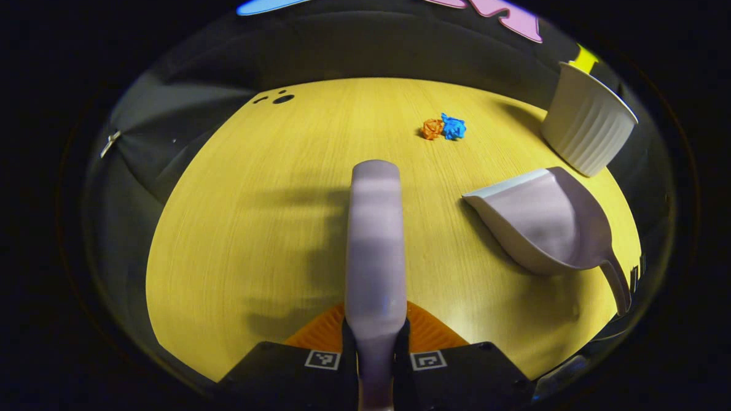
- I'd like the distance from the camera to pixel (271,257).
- Its depth is about 0.169 m.
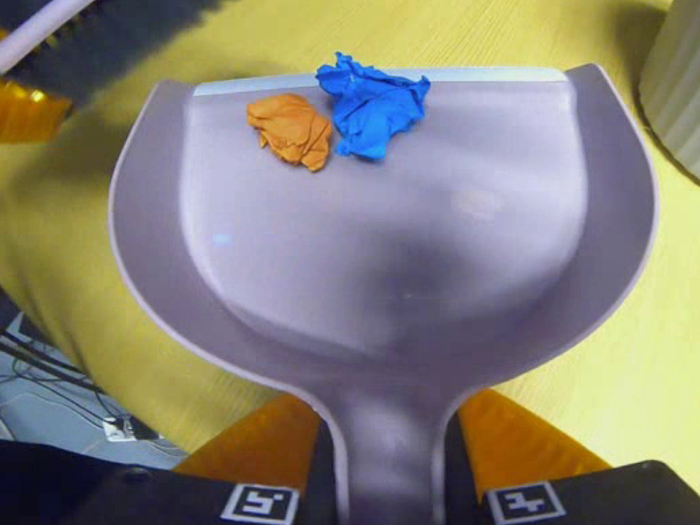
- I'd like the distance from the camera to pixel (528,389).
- Its depth is about 0.158 m.
